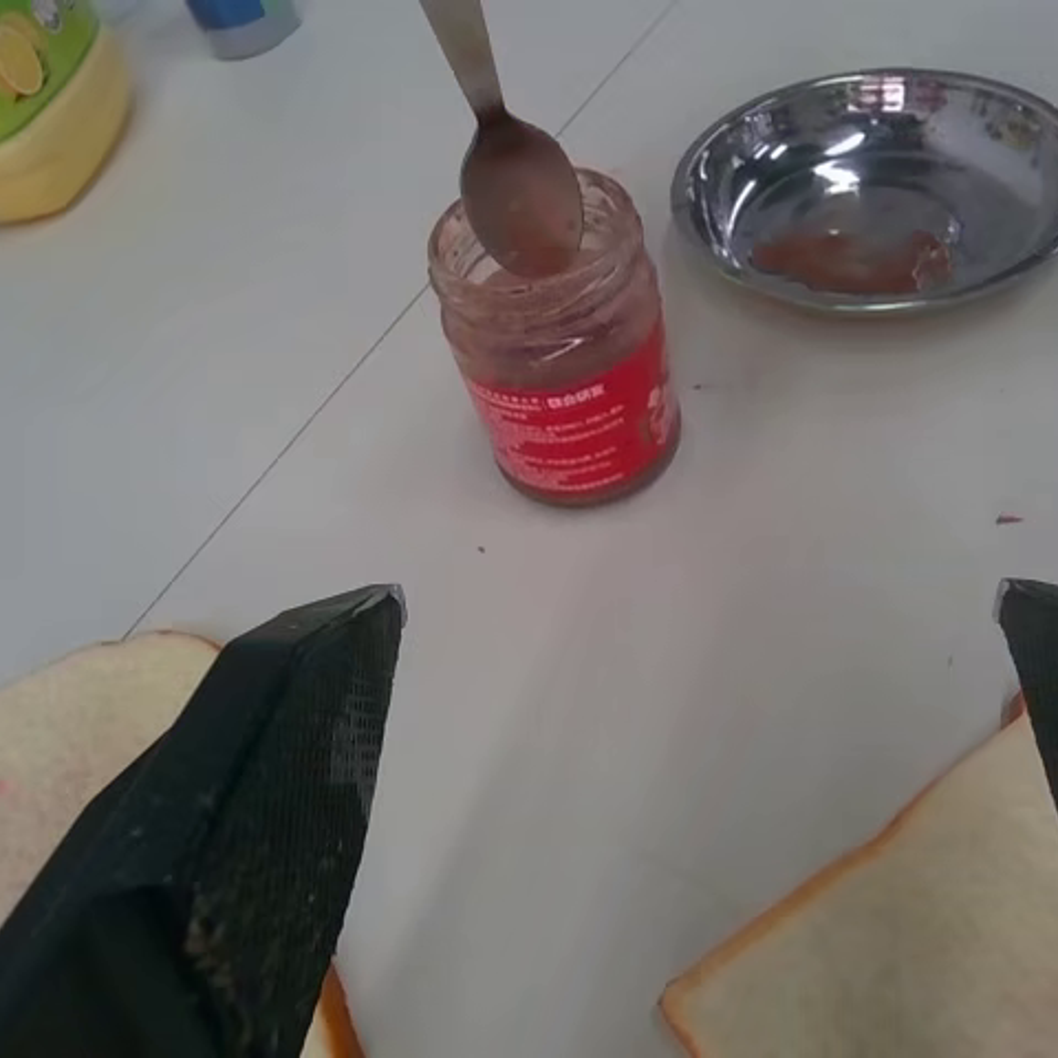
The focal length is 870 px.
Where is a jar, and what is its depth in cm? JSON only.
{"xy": [558, 353], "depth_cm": 20.8}
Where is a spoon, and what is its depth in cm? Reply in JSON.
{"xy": [521, 188], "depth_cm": 19.4}
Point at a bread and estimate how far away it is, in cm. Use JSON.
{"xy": [955, 937], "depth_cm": 17.2}
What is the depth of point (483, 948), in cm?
18.9
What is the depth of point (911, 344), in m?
0.28
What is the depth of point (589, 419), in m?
0.23
